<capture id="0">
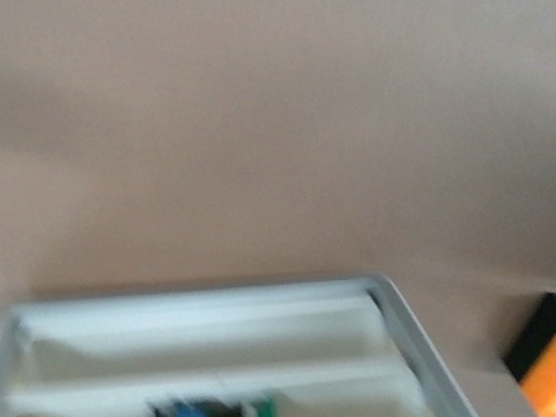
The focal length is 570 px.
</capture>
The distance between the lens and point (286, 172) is 38 cm.
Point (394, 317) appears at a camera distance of 39 cm.
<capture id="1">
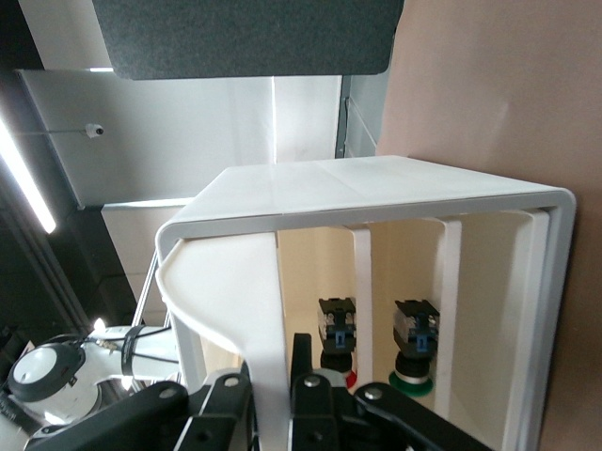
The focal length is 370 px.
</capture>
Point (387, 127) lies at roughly 66 cm from the camera.
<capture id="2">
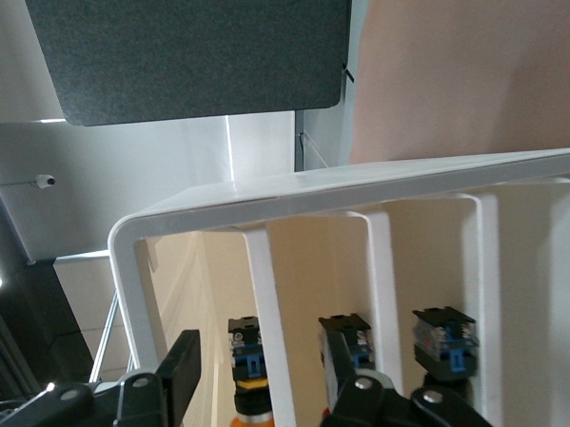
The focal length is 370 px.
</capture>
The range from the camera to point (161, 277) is 22 cm.
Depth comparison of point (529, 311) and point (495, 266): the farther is point (529, 311).
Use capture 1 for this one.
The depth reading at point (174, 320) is 24 cm.
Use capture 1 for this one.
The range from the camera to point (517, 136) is 32 cm.
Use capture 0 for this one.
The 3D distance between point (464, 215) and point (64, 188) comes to 28 cm.
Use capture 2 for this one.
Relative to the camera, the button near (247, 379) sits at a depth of 24 cm.
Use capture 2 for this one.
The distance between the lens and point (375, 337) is 22 cm.
